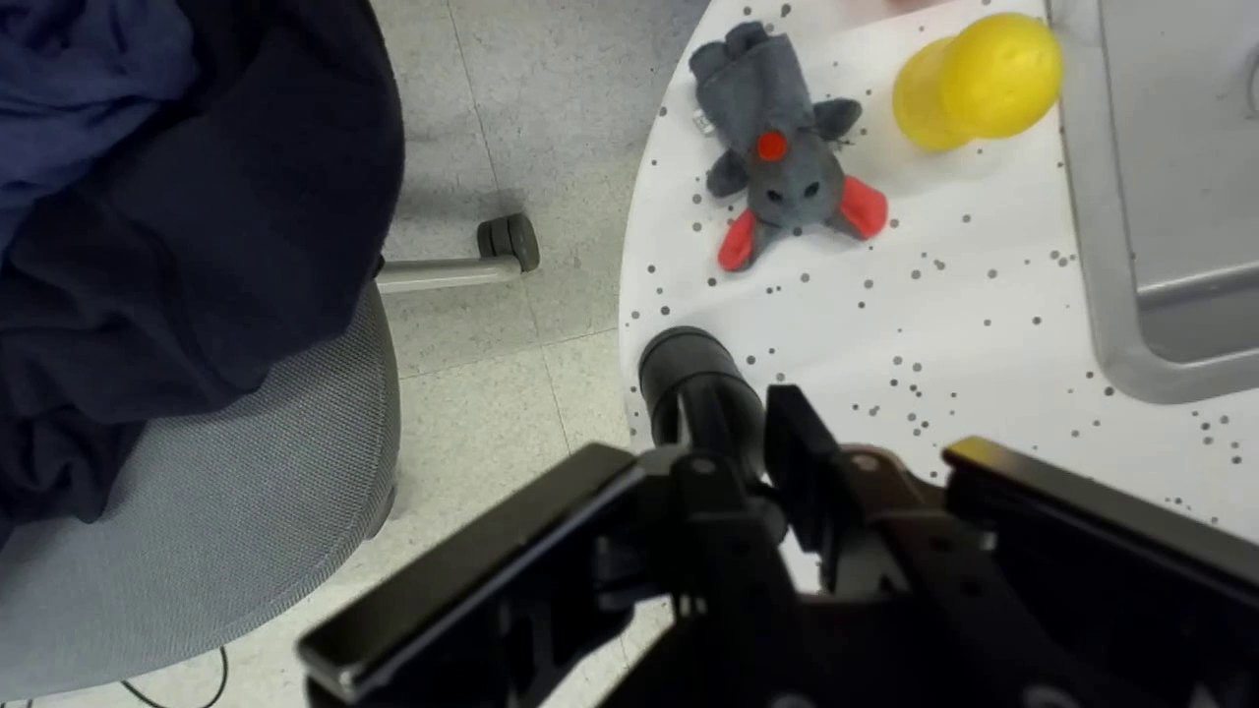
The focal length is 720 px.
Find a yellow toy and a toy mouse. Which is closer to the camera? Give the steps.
Yellow toy: at (981, 80), depth ≈ 18.7 cm
Toy mouse: at (775, 129), depth ≈ 20.9 cm
Comparison: 18.7 < 20.9
Answer: yellow toy
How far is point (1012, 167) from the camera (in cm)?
23.4
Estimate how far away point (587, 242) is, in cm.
78.9
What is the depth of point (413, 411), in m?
0.83
